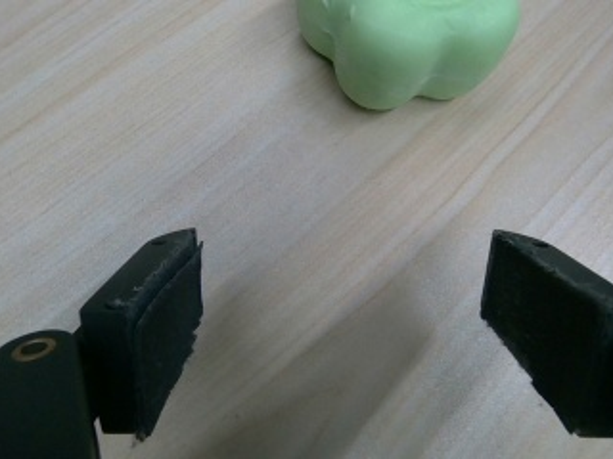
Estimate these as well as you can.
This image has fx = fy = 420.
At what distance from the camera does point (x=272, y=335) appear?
0.117 metres
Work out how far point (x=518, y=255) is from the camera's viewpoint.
0.084 metres
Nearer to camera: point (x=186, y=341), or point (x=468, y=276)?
Point (x=186, y=341)
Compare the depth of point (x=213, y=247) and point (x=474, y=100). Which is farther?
Point (x=474, y=100)
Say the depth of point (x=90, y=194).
0.124 metres
